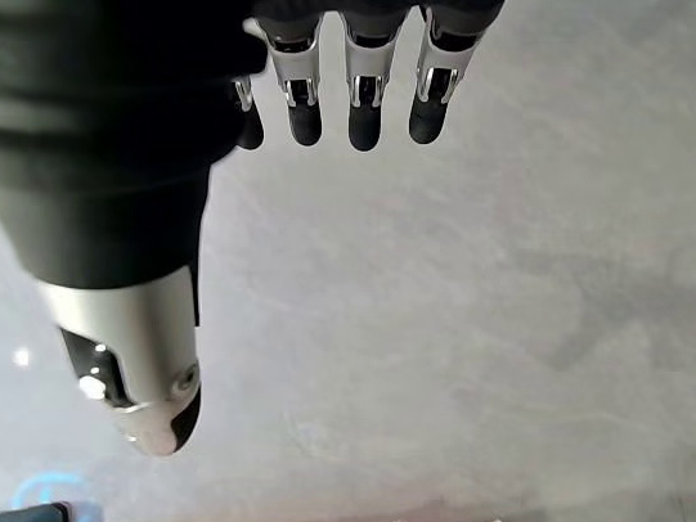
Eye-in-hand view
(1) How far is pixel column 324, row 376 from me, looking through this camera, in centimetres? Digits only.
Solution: 37.4
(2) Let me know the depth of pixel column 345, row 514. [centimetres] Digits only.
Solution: 34.7
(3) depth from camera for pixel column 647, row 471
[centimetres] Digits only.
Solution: 40.5
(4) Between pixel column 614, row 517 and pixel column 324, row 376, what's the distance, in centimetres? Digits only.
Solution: 31.6
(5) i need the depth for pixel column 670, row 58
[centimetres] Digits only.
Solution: 54.7
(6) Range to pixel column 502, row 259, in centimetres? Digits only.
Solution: 43.6
